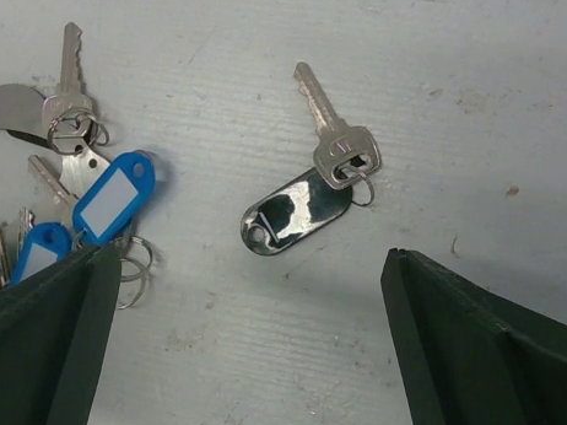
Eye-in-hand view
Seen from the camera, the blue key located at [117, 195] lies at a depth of 22 centimetres.
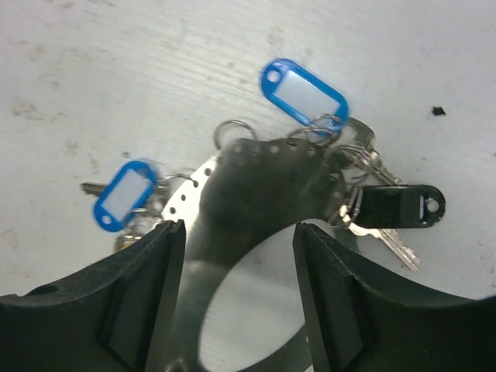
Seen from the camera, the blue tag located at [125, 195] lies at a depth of 19 centimetres.
